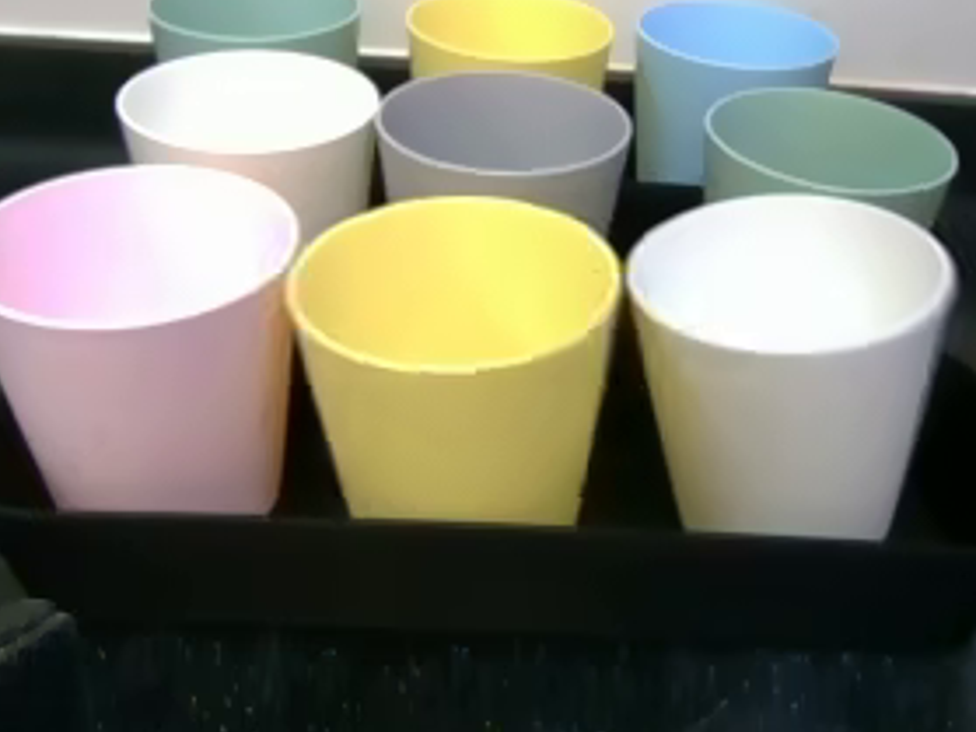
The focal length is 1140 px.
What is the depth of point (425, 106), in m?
0.367
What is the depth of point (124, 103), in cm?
33.9
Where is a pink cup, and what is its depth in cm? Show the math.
Location: (117, 271)
Edges: (127, 169), (127, 509)
Size in the image = 509 - 169 = 340 px
Physical size: about 8.6 cm
Distance from the camera = focal length * physical size / size in the image = 1140 * 8.6 / 340 = 28.8 cm
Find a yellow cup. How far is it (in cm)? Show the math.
Location: (453, 292)
Edges: (445, 516), (458, 198)
Size in the image = sqrt((458 - 445)^2 + (516 - 198)^2) = 318 px
Physical size: about 8.3 cm
Distance from the camera = focal length * physical size / size in the image = 1140 * 8.3 / 318 = 29.8 cm
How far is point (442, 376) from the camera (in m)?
0.244
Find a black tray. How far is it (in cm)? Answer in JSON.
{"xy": [302, 569], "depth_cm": 27.6}
